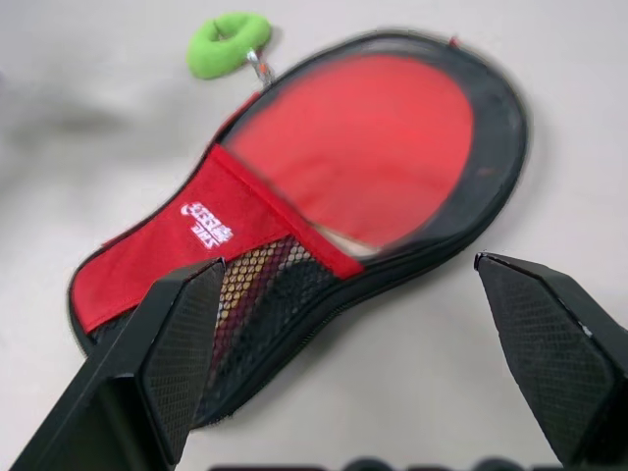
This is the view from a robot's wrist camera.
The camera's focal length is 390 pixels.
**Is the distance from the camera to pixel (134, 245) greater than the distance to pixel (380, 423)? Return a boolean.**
true

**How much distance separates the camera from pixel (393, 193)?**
7.0 inches

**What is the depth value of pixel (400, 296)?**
6.5 inches

